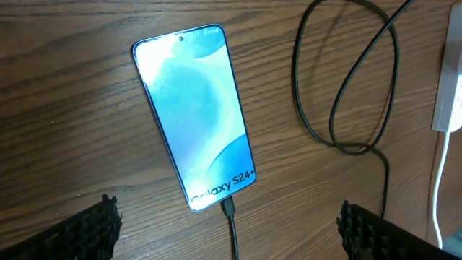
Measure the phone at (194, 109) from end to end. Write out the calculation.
True size ≈ 15.7 cm
Endpoints: (176, 32), (216, 202)
Size in pixels = √((216 − 176)² + (202 − 32)²) = 175 px
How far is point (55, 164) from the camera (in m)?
0.17
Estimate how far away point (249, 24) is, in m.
0.21
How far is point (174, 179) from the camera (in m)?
0.21
